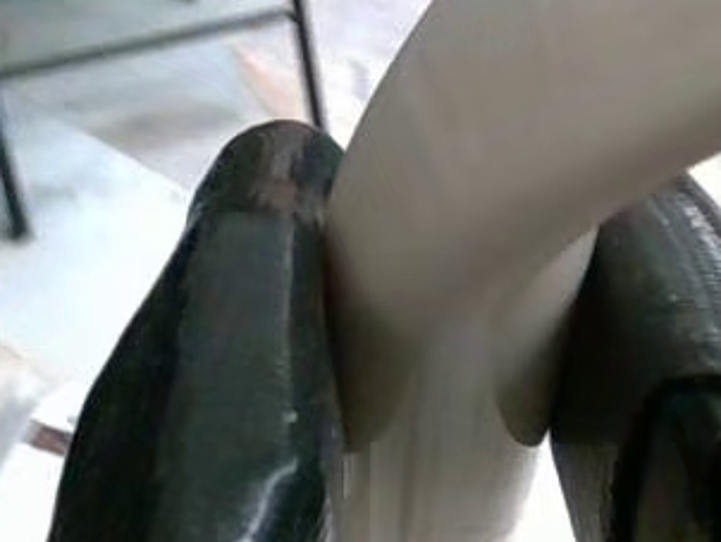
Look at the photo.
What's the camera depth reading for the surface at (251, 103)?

126.3 cm

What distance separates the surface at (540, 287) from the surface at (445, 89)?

1.5 cm

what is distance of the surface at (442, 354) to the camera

7.0 cm

